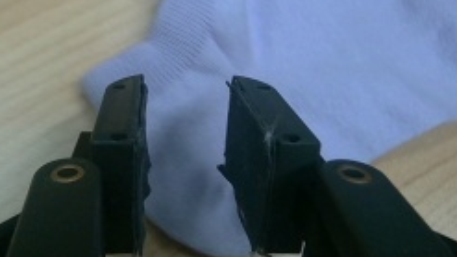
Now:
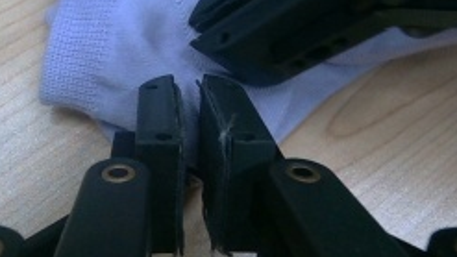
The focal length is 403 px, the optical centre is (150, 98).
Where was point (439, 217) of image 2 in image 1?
out of view
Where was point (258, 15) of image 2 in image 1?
moved
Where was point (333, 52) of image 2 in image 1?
moved
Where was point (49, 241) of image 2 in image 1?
on the gripper
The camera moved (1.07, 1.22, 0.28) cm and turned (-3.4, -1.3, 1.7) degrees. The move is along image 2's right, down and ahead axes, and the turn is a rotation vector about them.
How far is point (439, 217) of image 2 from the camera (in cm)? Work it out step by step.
Same point in image 1: out of view, so can't triangulate
Depth by eye ≈ 11.0 cm
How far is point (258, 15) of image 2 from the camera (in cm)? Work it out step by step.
Same point in image 1: it moved, so can't triangulate
Depth by eye ≈ 9.2 cm
